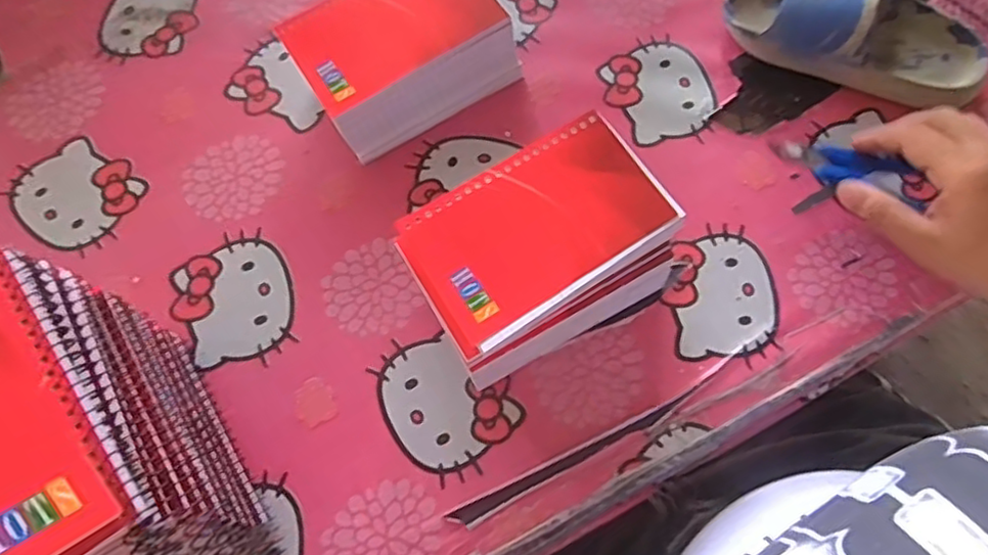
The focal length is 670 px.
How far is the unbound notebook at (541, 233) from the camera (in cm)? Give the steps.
Edge pixels: (432, 311), (658, 181)
Real span: about 14.1 cm
Apparent span = sqrt((658 - 432)^2 + (311 - 181)^2) = 261 px
Depth = focal length * real span / apparent span = 670 * 14.1 / 261 = 36.2 cm
